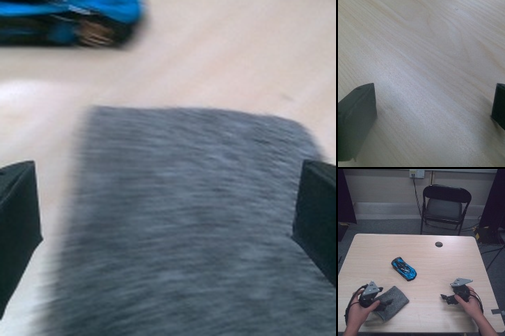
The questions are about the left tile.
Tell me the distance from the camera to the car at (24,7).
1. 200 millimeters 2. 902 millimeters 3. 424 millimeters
1

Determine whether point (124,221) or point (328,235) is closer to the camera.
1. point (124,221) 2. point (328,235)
2

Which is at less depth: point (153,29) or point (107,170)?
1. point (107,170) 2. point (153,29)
1

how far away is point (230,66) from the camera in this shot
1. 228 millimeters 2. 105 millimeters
1

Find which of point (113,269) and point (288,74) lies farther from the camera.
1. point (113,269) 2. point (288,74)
2

